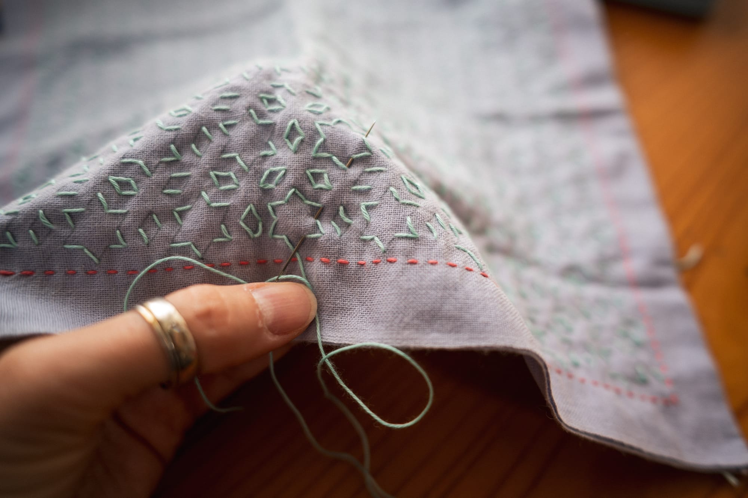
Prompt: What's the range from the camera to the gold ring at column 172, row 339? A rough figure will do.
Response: The gold ring at column 172, row 339 sits about 11 cm away.

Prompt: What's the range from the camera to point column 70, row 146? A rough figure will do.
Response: Point column 70, row 146 sits about 18 cm away.

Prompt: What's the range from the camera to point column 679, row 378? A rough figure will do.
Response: Point column 679, row 378 sits about 17 cm away.

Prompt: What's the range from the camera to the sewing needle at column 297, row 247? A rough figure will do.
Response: The sewing needle at column 297, row 247 sits about 13 cm away.

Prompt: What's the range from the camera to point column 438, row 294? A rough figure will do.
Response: Point column 438, row 294 sits about 12 cm away.

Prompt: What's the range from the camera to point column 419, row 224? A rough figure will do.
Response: Point column 419, row 224 sits about 13 cm away.

